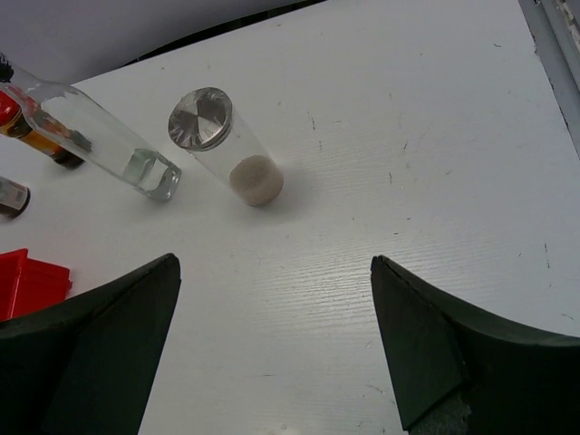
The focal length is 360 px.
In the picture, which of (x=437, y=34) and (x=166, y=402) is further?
(x=437, y=34)

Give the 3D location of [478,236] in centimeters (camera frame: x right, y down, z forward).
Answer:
(19.4, 1.5, 36.5)

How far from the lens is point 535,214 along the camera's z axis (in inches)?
13.96

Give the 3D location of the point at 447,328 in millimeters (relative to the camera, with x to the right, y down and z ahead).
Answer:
(35, 23, 78)

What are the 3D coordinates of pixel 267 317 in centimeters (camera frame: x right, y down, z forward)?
(-2.6, 10.9, 40.9)

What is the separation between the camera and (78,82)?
69.9 cm

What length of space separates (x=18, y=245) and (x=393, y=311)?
0.684 metres

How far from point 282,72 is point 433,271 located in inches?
14.14

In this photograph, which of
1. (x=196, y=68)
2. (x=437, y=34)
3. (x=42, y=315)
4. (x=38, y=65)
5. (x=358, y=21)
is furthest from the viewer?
(x=38, y=65)

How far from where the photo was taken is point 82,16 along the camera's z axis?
0.607 m

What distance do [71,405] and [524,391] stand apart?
0.288ft

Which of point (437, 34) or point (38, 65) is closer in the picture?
point (437, 34)

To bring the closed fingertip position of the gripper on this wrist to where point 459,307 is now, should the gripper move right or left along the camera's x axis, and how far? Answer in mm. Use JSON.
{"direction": "right", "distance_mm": 49}

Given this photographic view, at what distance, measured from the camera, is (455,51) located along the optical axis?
44.8cm

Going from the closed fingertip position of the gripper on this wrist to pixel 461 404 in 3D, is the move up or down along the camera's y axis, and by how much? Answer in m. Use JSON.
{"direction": "down", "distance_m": 0.021}

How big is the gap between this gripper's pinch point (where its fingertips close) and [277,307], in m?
0.272

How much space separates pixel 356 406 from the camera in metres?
0.348

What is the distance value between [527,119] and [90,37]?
71.8 centimetres

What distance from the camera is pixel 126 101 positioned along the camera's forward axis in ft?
2.055

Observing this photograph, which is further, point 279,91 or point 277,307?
point 279,91

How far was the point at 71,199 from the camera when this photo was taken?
588 millimetres

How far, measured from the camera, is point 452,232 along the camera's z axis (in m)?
0.375

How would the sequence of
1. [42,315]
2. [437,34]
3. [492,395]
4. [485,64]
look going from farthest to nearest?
[437,34] → [485,64] → [42,315] → [492,395]

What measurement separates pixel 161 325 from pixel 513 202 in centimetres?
37.0

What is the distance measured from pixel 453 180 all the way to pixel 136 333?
0.375 m

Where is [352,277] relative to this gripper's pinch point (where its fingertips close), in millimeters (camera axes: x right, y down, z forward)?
(75, 44, 243)

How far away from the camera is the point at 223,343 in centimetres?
41.6
